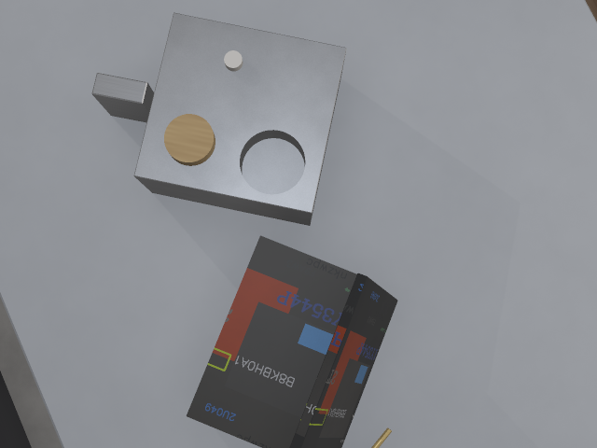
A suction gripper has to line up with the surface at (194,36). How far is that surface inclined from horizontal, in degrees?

0

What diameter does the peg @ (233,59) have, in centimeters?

1.3

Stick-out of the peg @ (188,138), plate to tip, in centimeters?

1.1

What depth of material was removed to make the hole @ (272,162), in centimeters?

2.4

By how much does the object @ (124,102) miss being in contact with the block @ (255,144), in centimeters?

0.9

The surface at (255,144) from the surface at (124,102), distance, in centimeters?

9.9

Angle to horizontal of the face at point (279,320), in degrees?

0

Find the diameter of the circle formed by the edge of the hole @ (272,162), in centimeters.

4.6

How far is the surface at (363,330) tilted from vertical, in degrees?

21

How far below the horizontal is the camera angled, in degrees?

82

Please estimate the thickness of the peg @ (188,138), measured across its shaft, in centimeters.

3.4

